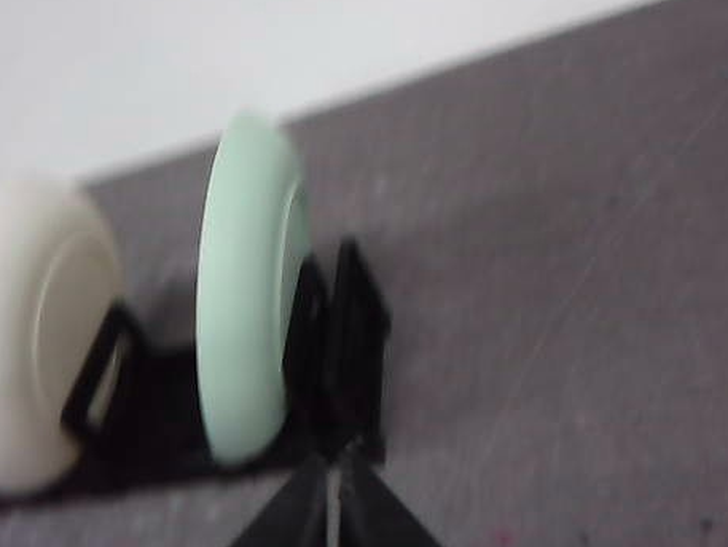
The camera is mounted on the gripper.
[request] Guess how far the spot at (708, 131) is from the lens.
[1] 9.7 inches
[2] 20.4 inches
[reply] [2]
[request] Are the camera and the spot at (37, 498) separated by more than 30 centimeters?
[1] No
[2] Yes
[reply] [2]
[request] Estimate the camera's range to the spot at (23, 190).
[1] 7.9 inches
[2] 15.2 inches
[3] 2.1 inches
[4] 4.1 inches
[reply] [2]
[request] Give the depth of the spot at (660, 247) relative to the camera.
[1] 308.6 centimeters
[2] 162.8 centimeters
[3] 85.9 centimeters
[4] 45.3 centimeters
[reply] [4]
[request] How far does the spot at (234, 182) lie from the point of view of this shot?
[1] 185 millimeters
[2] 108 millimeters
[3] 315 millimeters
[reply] [3]
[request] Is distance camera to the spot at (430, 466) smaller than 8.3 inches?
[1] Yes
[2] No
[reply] [2]
